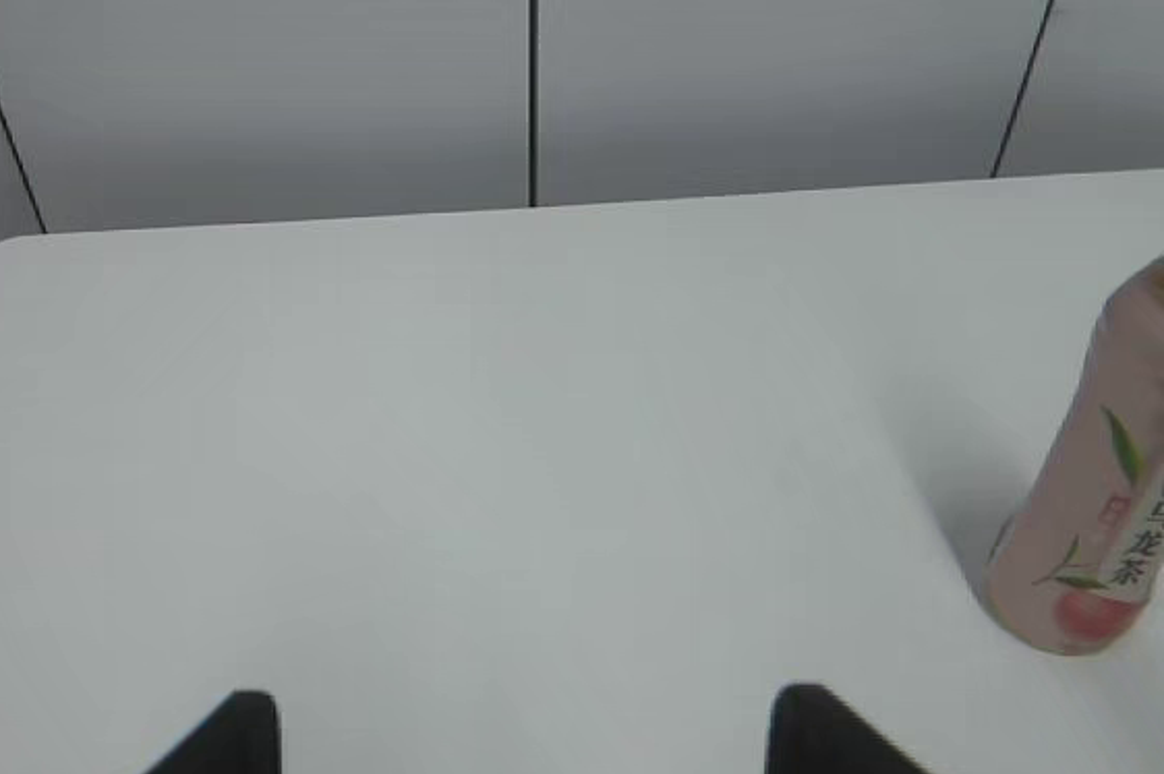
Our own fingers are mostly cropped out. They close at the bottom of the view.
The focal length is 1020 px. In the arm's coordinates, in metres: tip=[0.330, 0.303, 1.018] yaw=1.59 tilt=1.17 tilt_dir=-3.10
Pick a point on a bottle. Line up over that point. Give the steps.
Bottle: at (1073, 559)
Going straight down, the gripper lands: below the picture
Offset right in the picture ~ 0.220 m
Offset up in the picture ~ 0.215 m
Picture right, in the arm's axes = (cos(yaw), sin(yaw)) = (cos(1.59), sin(1.59)) = (-0.019, 1.000)
Picture up, in the arm's axes = (-sin(yaw), cos(yaw)) = (-1.000, -0.019)
Move = offset right * picture right + offset up * picture up = 0.220 * (-0.019, 1.000) + 0.215 * (-1.000, -0.019) = (-0.219, 0.216) m
New position = tip + move = (0.330, 0.303) + (-0.219, 0.216) = (0.111, 0.519) m
Distance to move = sqrt((-0.219)**2 + 0.216**2) = 0.308 m
Lined up before the move (within 0.02 m)? 0.308 >= 0.02, so no
